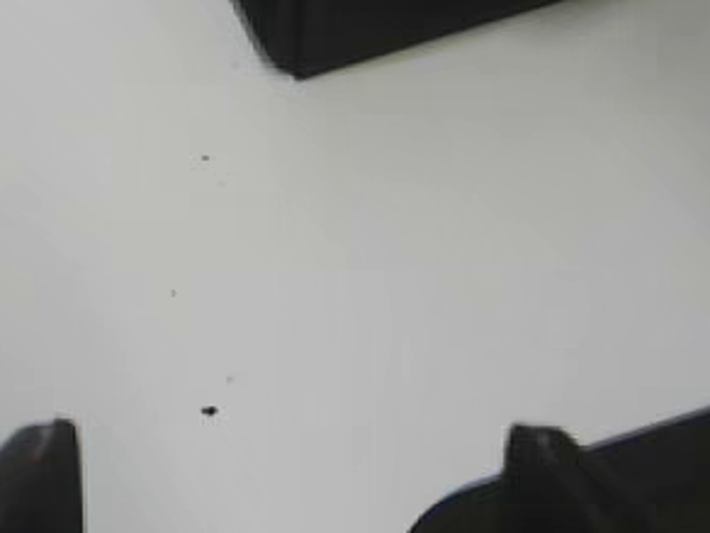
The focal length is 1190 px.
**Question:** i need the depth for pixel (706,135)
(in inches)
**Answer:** 17.8 inches

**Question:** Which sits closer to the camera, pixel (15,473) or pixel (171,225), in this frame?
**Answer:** pixel (15,473)

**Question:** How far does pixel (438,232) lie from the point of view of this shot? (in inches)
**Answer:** 16.5 inches

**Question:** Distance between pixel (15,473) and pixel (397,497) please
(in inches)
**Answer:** 11.2 inches

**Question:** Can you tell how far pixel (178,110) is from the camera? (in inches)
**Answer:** 16.6 inches

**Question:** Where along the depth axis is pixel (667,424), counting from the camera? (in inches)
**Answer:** 16.2 inches

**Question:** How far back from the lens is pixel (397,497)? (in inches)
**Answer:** 15.0 inches

